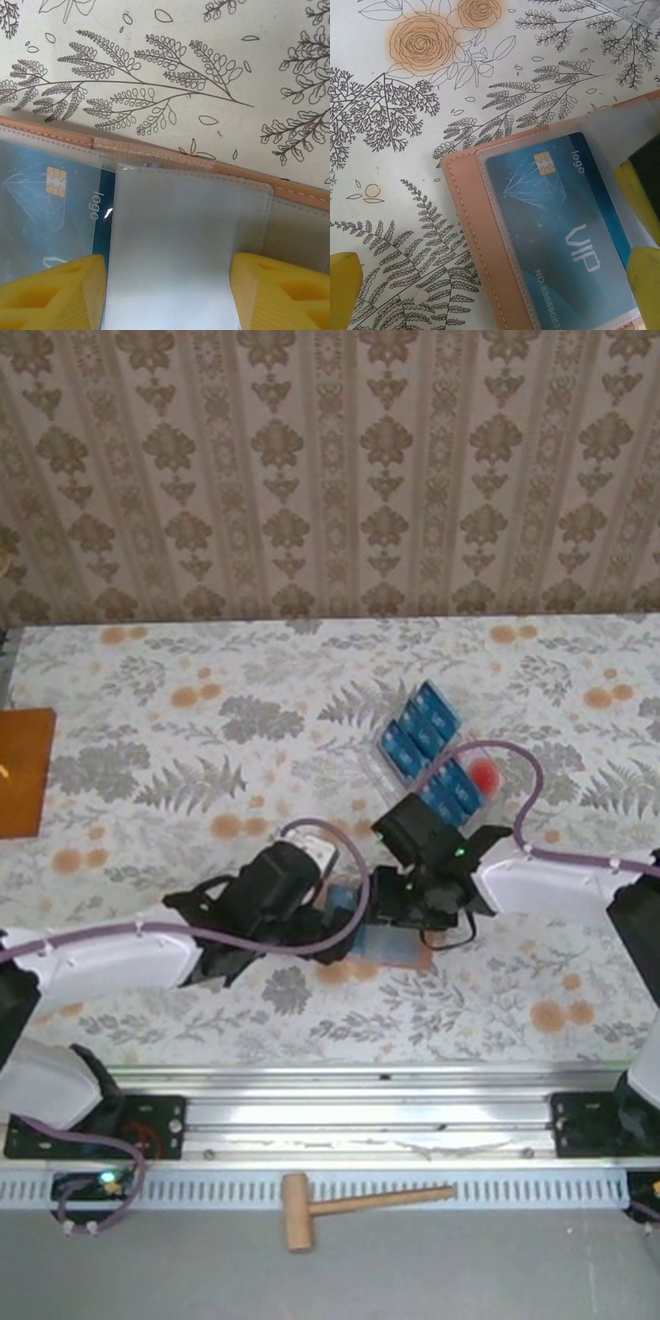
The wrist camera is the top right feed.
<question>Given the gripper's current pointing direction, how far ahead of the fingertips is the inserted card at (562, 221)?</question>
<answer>0.032 meters</answer>
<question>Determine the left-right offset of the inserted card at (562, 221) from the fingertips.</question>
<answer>right by 0.033 meters</answer>
